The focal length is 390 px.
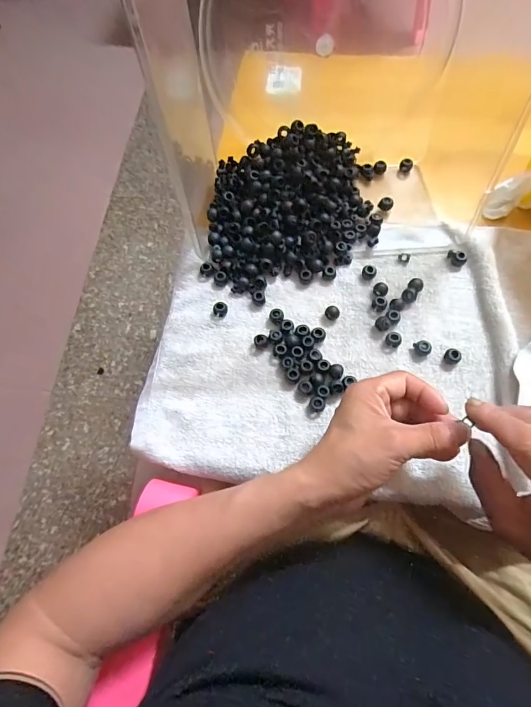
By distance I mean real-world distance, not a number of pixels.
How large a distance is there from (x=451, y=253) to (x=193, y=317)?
11.53 inches

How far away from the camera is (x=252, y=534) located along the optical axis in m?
0.277

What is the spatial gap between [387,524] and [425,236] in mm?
318

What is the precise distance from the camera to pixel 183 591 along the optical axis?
0.275m

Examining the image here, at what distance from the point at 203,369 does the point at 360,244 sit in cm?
22.6

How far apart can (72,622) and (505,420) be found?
0.320m

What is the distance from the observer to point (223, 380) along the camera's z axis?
39.7 cm

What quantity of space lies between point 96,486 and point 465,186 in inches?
34.75

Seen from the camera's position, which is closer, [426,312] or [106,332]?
[426,312]

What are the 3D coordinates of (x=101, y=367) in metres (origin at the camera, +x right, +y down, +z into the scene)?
(-0.402, 0.033, 0.949)

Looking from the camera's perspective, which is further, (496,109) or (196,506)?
(496,109)

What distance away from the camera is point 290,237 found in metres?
0.426

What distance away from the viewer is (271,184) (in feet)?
1.432

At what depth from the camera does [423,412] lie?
0.319m

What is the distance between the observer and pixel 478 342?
1.297 ft

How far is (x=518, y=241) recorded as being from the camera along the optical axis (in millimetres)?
431

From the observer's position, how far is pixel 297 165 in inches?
17.23

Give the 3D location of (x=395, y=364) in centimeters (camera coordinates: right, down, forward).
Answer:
(13.2, 1.1, 39.1)

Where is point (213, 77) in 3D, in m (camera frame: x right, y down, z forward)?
(-0.055, -0.293, 0.410)

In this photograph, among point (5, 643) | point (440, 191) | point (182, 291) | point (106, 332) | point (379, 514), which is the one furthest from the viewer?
point (106, 332)

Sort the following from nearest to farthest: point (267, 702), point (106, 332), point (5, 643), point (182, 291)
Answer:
point (5, 643), point (267, 702), point (182, 291), point (106, 332)

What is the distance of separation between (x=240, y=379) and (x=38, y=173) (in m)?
1.249

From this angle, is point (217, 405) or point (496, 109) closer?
point (217, 405)
